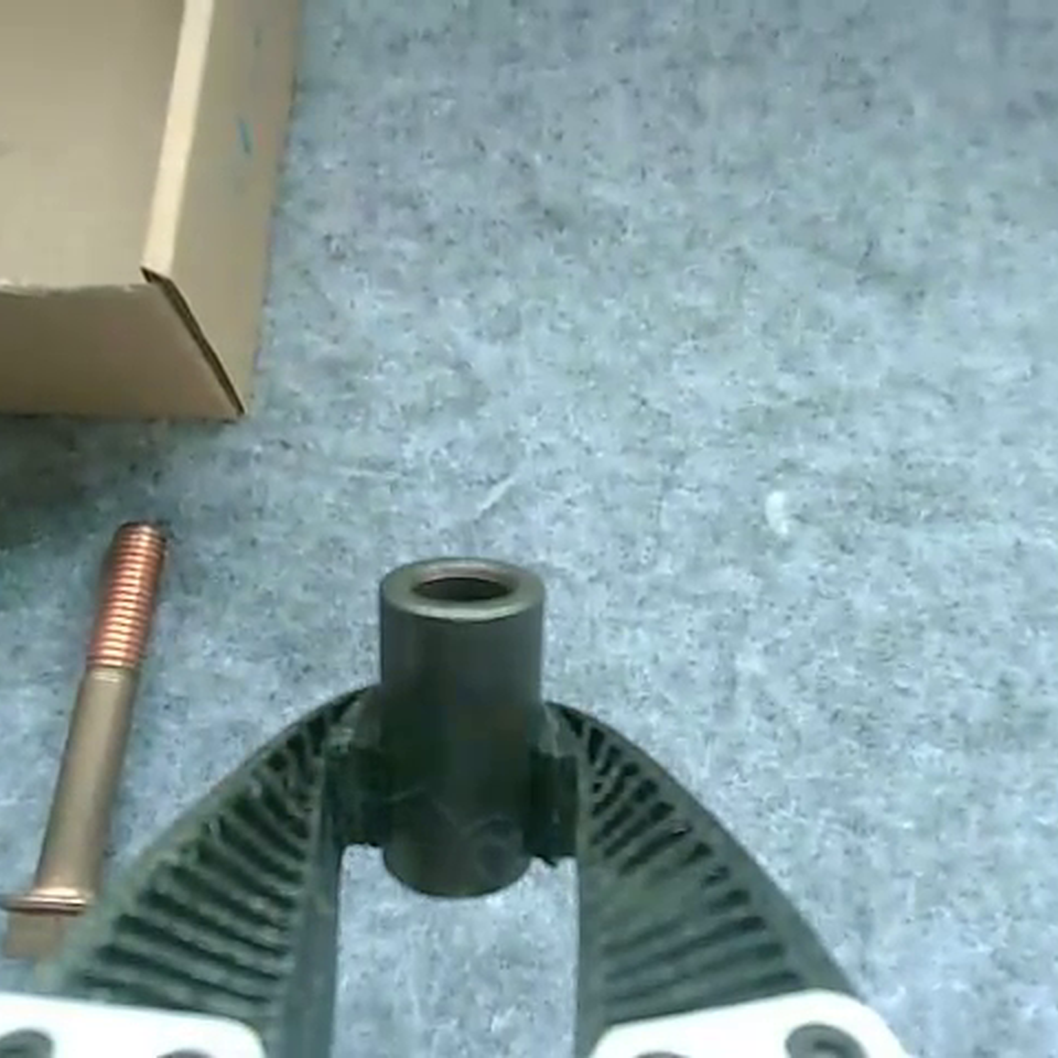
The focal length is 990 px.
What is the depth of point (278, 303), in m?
0.21
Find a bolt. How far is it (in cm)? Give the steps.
Location: (58, 898)
Endpoints: (25, 956), (163, 540)
Size in the image = √((163 − 25)² + (956 − 540)²) = 438 px
Actual size ≈ 7.3 cm
Depth = focal length × actual size ÷ size in the image = 990 × 7.3 ÷ 438 = 16.5 cm
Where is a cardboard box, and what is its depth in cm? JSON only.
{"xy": [78, 153], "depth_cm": 21.8}
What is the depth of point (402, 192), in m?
0.22
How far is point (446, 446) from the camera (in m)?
0.20
